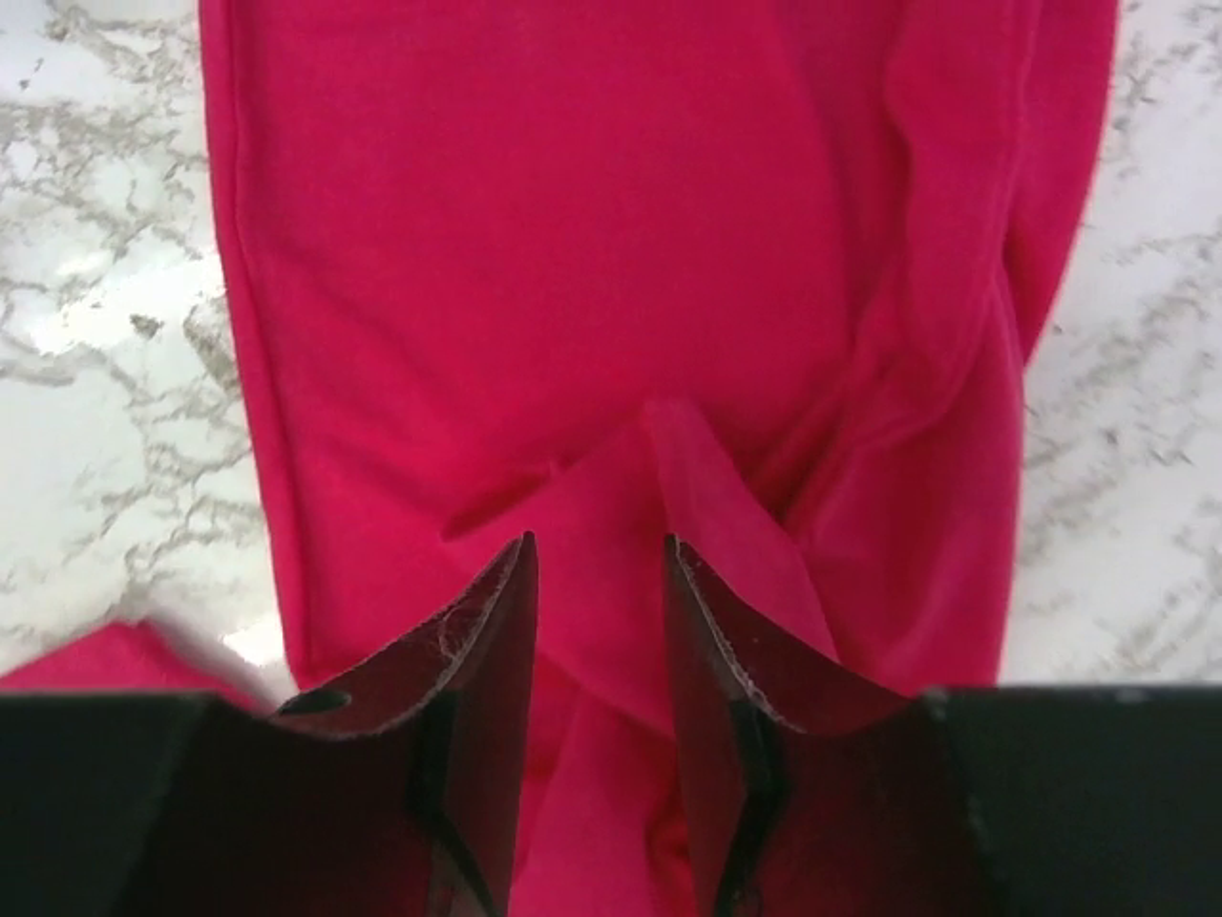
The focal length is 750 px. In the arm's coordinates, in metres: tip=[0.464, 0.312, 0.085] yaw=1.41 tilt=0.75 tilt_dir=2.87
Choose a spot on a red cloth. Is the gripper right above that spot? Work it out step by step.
Red cloth: at (604, 276)
Where the gripper would land: (582, 525)
Offset right in the picture ~ 0.008 m
Offset up in the picture ~ 0.063 m
Picture right, in the arm's axes = (cos(yaw), sin(yaw)) = (cos(1.41), sin(1.41)) = (0.160, 0.987)
Picture up, in the arm's axes = (-sin(yaw), cos(yaw)) = (-0.987, 0.160)
Move = offset right * picture right + offset up * picture up = 0.008 * (0.160, 0.987) + 0.063 * (-0.987, 0.160) = (-0.061, 0.018) m
Target = tip + move = (0.464, 0.312) + (-0.061, 0.018) = (0.403, 0.330) m
Distance to move = sqrt((-0.061)**2 + 0.018**2) = 0.064 m
Lined up (within 0.02 m)? 0.064 >= 0.02, so no
